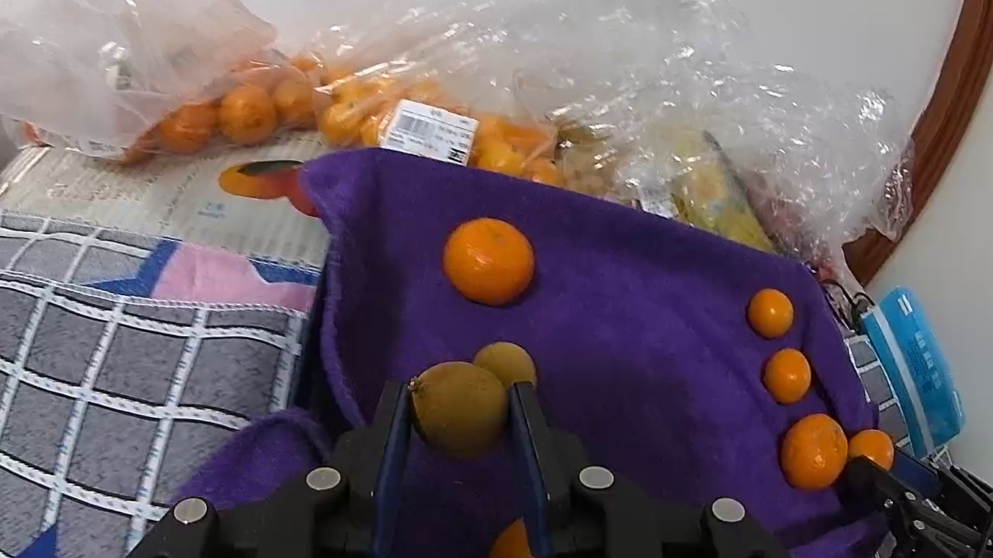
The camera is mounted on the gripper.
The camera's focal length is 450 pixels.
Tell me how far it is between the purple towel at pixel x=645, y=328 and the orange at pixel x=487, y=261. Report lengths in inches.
4.0 in.
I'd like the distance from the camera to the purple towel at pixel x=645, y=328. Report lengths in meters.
0.225 m.
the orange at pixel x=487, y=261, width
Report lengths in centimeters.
4.2 cm.
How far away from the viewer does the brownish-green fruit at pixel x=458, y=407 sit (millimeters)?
109 mm.
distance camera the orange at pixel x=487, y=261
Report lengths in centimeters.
19.2 cm.
